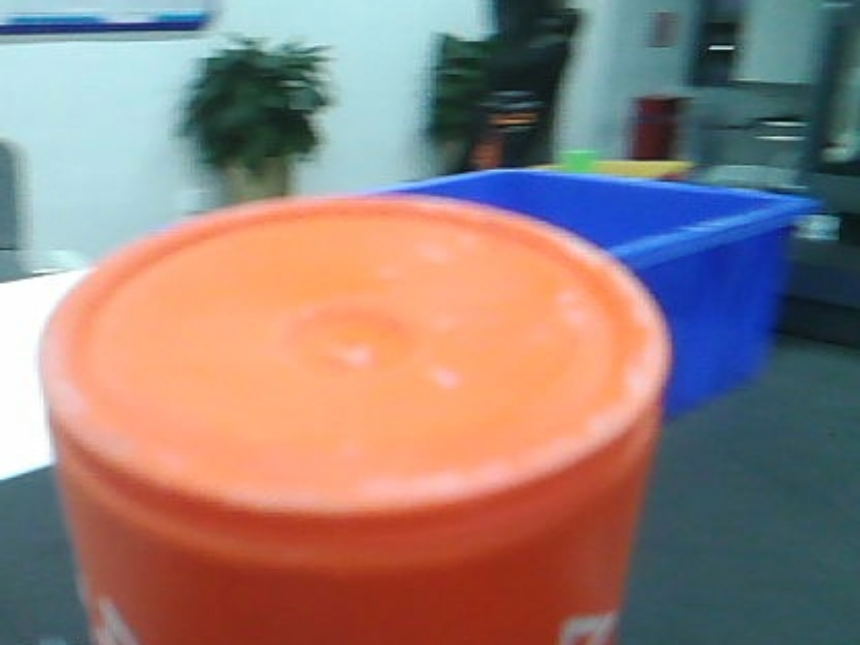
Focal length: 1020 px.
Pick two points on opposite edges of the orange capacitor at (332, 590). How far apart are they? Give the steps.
Real span ≈ 4.3 cm
Endpoints: (83, 590), (623, 590)
Span in the image = 623 − 83 = 540 px
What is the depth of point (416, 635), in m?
0.069
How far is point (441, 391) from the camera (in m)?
0.076
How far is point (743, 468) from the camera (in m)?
0.803
